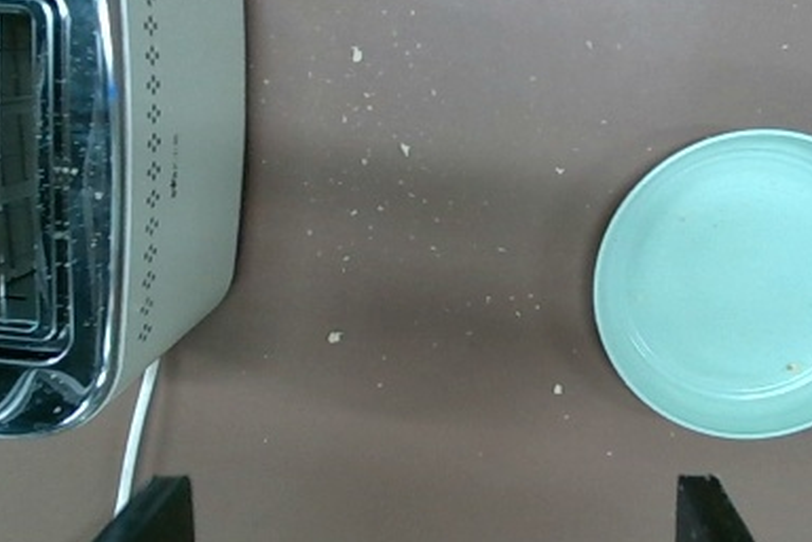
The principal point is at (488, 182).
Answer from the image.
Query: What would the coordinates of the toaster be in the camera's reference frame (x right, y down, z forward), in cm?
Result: (-16.9, -6.6, 33.0)
